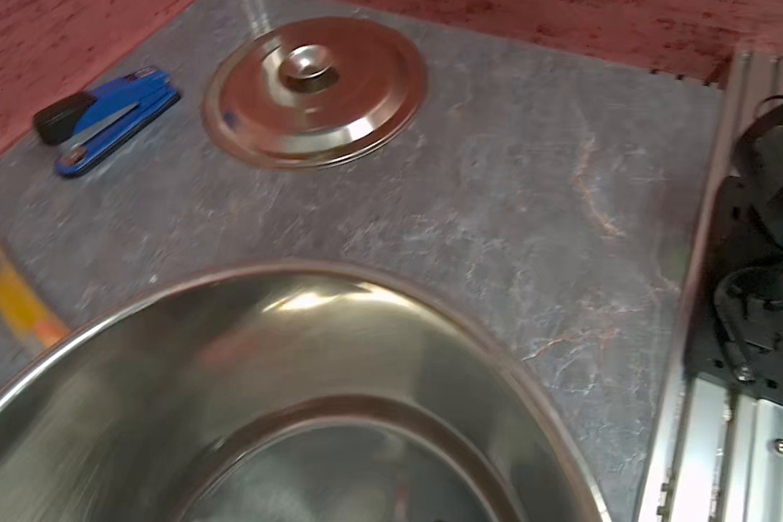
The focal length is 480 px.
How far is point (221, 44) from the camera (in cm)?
64.3
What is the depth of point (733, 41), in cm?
56.5
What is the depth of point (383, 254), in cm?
43.9
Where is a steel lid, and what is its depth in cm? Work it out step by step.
Location: (316, 91)
Edge pixels: (203, 110), (425, 75)
Apparent span = √((425 - 203)² + (110 - 75)²) = 225 px
True span ≈ 26.0 cm
Depth = focal length · true span / apparent span = 480 · 26.0 / 225 = 55.5 cm
